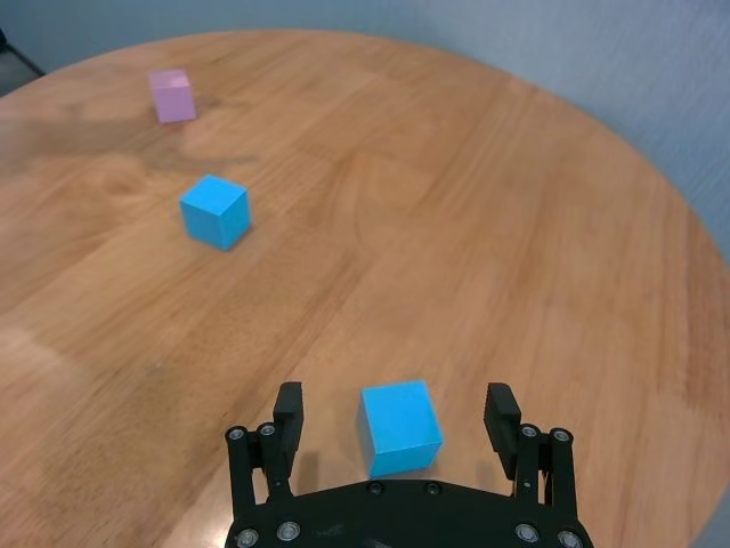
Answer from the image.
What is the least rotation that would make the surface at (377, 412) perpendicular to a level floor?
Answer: Approx. 89°
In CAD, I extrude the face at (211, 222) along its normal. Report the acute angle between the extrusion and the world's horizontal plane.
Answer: Approx. 1°
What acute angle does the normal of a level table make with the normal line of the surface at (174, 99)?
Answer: Approx. 89°
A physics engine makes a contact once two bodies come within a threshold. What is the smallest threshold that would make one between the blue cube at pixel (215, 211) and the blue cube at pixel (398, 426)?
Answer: Approx. 13.6 cm
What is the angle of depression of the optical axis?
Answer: Approx. 48°
